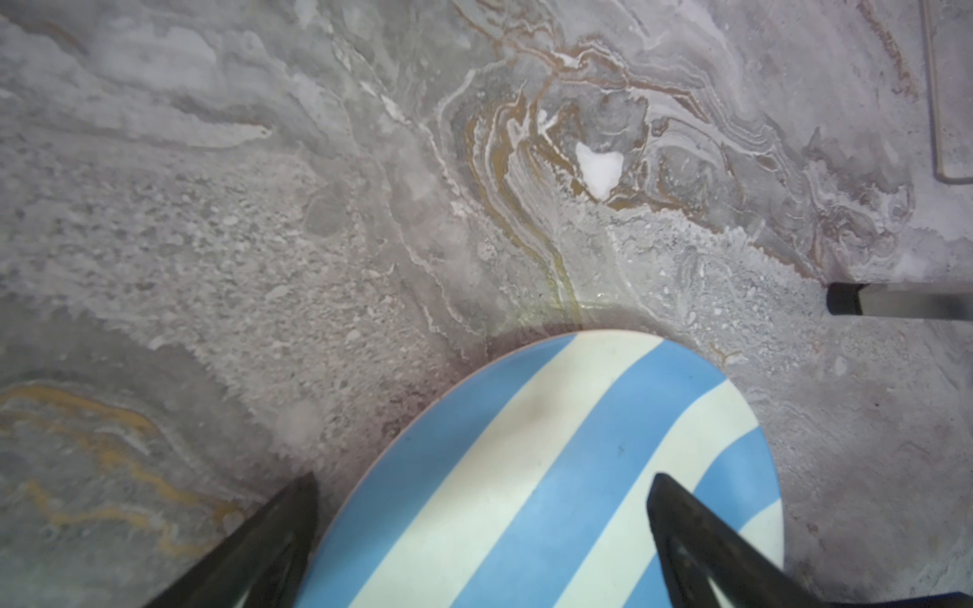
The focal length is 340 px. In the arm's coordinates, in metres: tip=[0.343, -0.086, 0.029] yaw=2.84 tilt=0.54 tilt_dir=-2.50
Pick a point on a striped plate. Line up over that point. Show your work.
Striped plate: at (494, 511)
Going straight down, the gripper lands at: (467, 474)
Gap right in the picture ≈ 0.010 m
Gap up in the picture ≈ -0.014 m
Picture right, in the arm's axes = (cos(yaw), sin(yaw)) = (cos(2.84), sin(2.84)) = (-0.955, 0.297)
Picture up, in the arm's axes = (-sin(yaw), cos(yaw)) = (-0.297, -0.955)
Move = gap right · picture right + gap up · picture up = 0.010 · (-0.955, 0.297) + (-0.014) · (-0.297, -0.955) = (-0.005, 0.016) m
Target = tip + move = (0.343, -0.086) + (-0.005, 0.016) = (0.338, -0.070) m
Distance to move = √((-0.005)² + 0.016²) = 0.017 m
Lined up before moving (within 0.02 m)? 0.017 < 0.02, so yes
